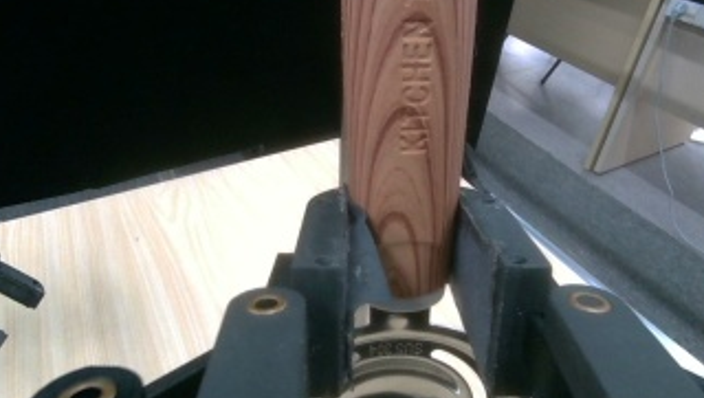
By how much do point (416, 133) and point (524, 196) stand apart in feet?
5.196

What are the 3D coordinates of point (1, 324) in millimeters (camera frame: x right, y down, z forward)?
(-312, 112, 427)

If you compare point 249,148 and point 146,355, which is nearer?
point 146,355

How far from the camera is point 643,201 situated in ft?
4.911

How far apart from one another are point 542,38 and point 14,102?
1.537m

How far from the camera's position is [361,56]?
0.283ft

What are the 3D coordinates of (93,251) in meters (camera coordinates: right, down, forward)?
(-0.266, 0.054, 0.495)

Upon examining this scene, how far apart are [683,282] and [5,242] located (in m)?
1.485

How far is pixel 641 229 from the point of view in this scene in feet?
4.642

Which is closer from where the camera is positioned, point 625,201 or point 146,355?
point 146,355

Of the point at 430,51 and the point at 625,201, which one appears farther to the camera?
the point at 625,201

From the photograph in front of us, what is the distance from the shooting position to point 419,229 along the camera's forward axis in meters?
0.095

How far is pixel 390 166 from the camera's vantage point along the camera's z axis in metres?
0.091

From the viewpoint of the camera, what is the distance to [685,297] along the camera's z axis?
1239mm

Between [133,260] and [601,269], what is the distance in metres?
1.252

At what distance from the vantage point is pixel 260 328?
0.211 feet

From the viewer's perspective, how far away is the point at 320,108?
72.2 centimetres

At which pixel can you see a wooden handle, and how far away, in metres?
(410, 97), 0.088 metres
